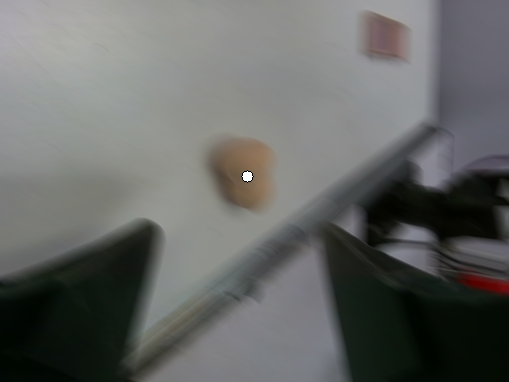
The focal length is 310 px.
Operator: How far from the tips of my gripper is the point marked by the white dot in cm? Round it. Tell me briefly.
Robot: 8 centimetres away.
